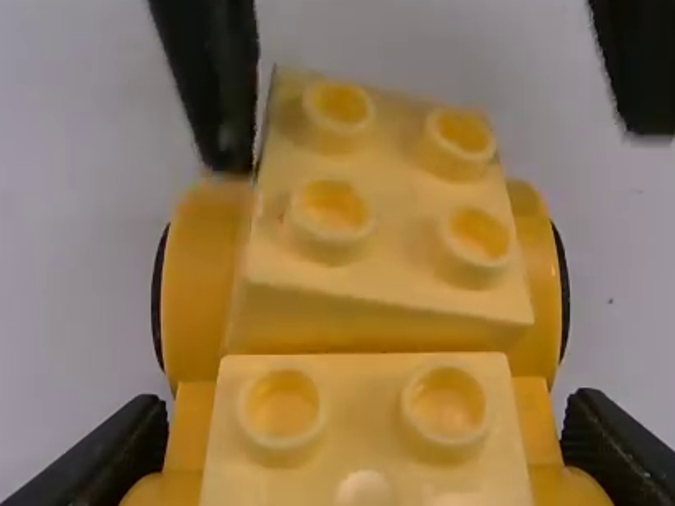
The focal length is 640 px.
The gap from the gripper tips to the yellow blocks at pixel (370, 501) is around 38 mm.
